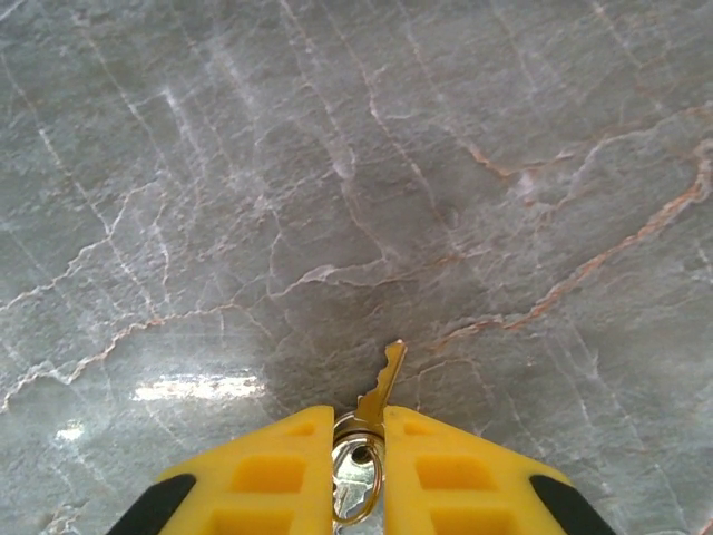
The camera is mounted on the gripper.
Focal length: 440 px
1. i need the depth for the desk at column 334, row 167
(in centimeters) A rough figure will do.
8 cm
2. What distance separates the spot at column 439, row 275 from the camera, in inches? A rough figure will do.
3 in
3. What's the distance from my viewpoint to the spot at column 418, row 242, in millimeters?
86 mm
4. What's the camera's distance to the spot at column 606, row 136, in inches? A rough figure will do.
3 in
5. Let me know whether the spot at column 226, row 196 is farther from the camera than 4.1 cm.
yes
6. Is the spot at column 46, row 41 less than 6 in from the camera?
yes
